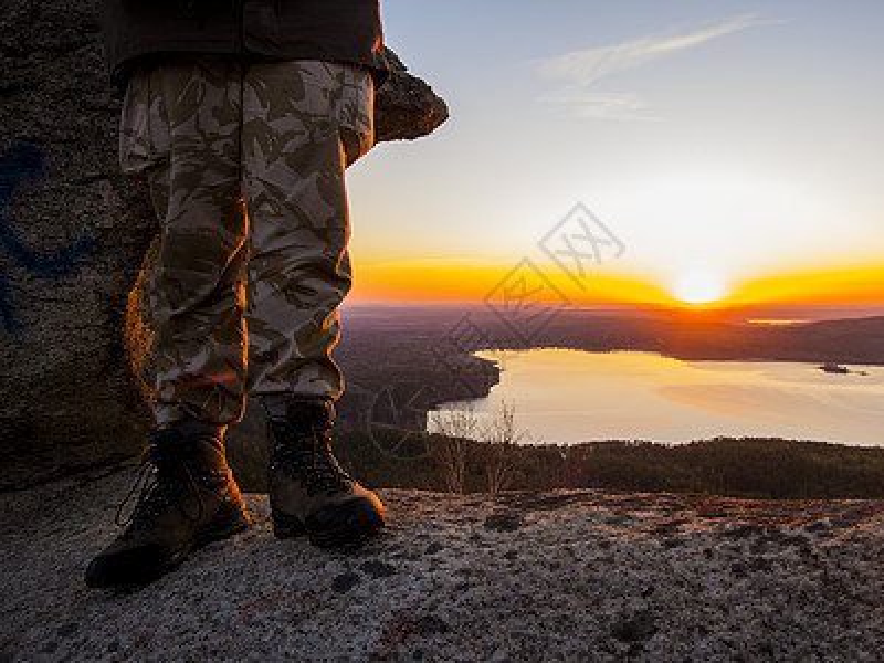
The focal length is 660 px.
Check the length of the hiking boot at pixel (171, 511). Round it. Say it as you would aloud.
Eleven inches.

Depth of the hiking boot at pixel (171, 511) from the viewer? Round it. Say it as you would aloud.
Forty inches.

